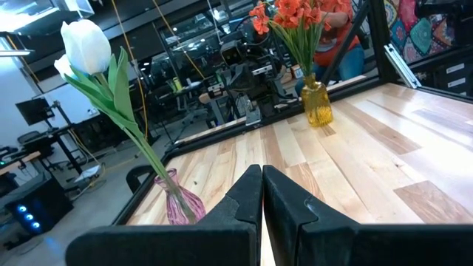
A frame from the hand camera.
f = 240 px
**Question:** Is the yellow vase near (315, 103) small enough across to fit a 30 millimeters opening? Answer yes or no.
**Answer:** no

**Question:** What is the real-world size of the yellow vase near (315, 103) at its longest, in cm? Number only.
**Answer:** 12.6

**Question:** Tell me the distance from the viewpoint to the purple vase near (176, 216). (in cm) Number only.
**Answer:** 37.7

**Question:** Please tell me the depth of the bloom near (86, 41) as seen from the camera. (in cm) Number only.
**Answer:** 20.7

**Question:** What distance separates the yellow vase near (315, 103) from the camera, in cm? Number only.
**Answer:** 58.4

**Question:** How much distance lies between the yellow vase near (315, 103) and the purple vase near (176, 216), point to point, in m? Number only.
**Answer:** 0.410

